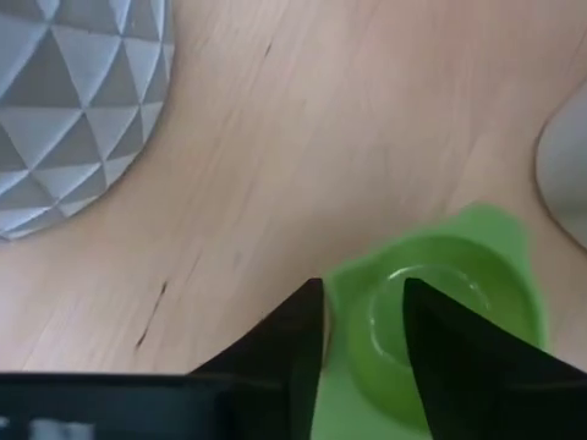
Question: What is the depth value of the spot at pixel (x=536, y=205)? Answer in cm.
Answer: 12.1 cm

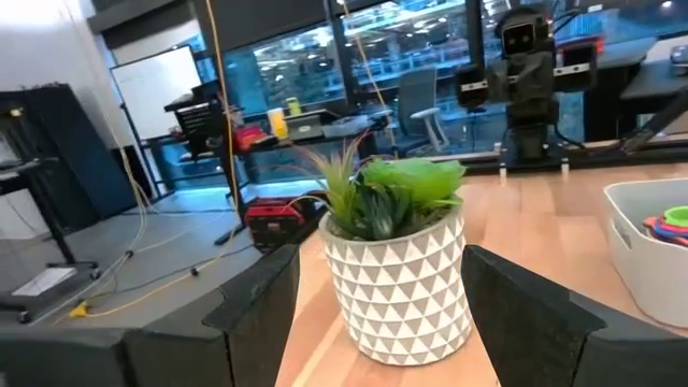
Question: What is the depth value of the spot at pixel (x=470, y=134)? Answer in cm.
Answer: 310.5 cm

